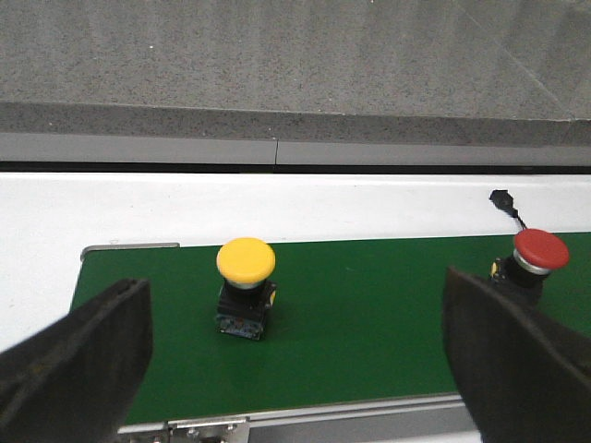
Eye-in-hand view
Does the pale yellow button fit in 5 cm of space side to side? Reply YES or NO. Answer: YES
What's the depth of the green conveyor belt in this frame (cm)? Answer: 34.7 cm
